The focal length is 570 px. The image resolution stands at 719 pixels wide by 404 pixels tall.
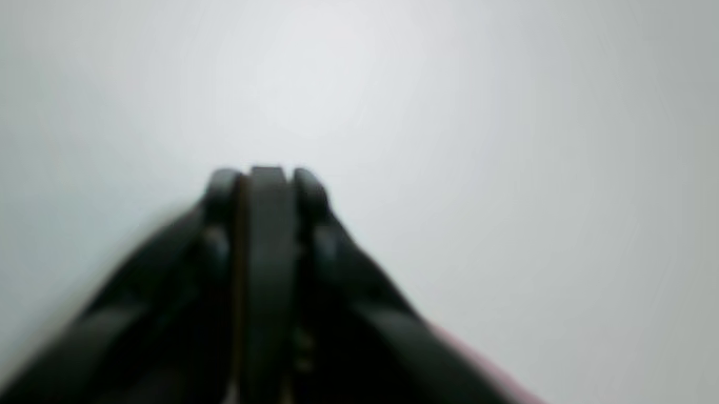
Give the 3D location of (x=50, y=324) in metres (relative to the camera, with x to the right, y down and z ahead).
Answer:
(-0.066, 0.026, 0.111)

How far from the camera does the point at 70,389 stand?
0.058 m

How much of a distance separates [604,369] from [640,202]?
0.044 meters

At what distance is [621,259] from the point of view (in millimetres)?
160

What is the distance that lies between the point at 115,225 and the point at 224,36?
0.050 meters

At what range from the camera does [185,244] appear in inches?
3.52

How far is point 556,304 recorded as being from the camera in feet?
0.500

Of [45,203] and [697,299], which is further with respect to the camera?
[697,299]

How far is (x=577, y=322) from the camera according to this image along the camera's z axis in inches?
6.06

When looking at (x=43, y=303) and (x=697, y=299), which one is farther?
(x=697, y=299)

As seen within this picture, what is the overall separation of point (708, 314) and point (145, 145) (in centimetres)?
15.0

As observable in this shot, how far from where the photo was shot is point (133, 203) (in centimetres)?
12.0

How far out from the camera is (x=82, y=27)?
120 millimetres

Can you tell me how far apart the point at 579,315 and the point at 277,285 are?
92 millimetres

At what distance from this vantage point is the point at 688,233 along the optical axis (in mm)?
167

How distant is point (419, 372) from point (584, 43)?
121 millimetres

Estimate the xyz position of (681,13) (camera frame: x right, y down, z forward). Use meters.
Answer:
(0.083, -0.049, 0.173)

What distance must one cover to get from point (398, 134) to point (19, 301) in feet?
0.309

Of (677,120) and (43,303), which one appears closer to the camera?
(43,303)

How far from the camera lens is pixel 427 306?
5.52 inches

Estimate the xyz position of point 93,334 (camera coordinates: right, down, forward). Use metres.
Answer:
(-0.034, 0.017, 0.068)
